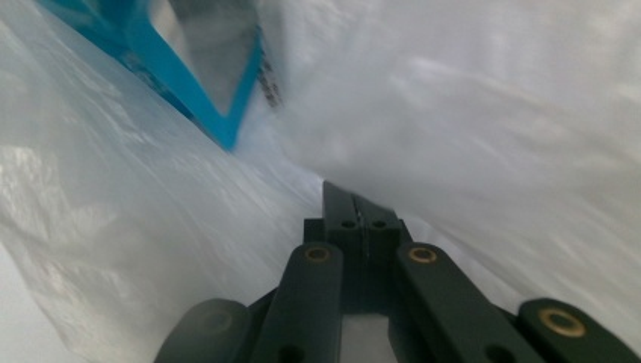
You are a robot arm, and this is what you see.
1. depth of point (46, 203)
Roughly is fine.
Depth: 11 centimeters.
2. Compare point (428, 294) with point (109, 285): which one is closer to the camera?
Point (428, 294) is nearer.
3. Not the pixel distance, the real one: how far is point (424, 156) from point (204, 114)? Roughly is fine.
The distance is about 8 centimeters.
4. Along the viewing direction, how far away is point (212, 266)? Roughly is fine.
It's 10 centimeters away.
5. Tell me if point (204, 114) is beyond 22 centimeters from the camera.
no
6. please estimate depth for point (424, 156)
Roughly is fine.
That's 12 centimeters.
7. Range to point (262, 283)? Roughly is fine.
10 centimeters, roughly.
